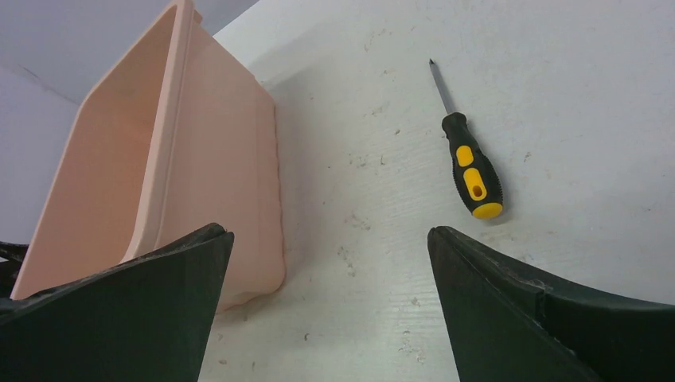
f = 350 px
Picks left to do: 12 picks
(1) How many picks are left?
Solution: 12 picks
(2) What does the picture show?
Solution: A gripper's two dark fingers are over a scuffed pale surface with a screwdriver and an open pinkish container on it.
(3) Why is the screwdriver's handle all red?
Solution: It isn't red; the handle is black and yellow.
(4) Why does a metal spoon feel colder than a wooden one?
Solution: Metal conducts heat away from your hand faster than wood does.
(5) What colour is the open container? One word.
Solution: Pink
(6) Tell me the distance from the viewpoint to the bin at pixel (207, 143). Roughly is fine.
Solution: about 11 inches
